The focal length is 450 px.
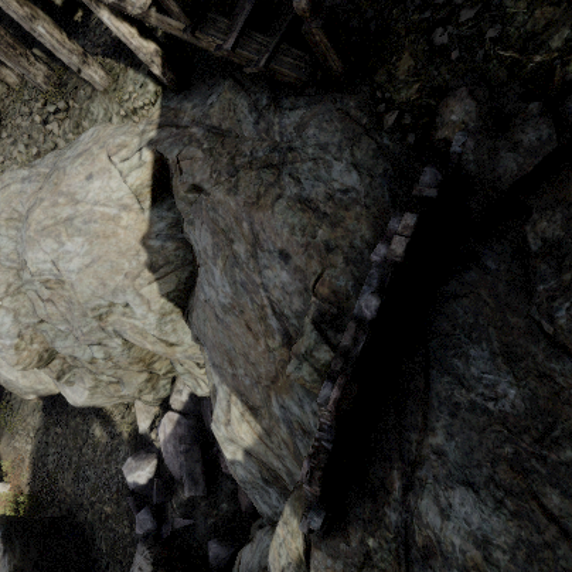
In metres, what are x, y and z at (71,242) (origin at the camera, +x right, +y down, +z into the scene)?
(-4.27, -0.86, 8.96)

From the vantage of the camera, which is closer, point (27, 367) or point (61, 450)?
point (27, 367)

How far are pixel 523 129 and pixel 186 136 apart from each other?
5014mm

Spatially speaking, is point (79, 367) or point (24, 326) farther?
point (79, 367)

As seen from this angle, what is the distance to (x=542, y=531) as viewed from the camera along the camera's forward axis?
3.26 metres

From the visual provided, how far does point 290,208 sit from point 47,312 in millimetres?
7443

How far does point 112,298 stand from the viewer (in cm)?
877

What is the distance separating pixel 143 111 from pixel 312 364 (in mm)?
6046

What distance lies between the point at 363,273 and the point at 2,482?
689 inches

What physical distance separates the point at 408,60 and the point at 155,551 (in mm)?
10833

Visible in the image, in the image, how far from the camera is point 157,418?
12307 mm

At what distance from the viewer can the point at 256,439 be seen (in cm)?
619

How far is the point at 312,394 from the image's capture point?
5.34 m

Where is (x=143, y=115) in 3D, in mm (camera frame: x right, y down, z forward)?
(-2622, -3132, 8344)

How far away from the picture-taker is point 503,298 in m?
3.96

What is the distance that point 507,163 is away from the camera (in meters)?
4.18

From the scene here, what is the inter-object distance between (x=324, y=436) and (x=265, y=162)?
12.5 ft

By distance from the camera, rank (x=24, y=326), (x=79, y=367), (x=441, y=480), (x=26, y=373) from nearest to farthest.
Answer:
(x=441, y=480)
(x=24, y=326)
(x=79, y=367)
(x=26, y=373)

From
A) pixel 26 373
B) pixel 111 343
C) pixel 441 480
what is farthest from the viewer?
pixel 26 373

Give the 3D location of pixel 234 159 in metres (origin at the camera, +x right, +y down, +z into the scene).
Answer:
(-0.74, -1.80, 6.45)

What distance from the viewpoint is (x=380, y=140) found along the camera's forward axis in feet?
17.5

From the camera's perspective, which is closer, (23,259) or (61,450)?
(23,259)

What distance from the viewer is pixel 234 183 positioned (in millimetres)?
6301
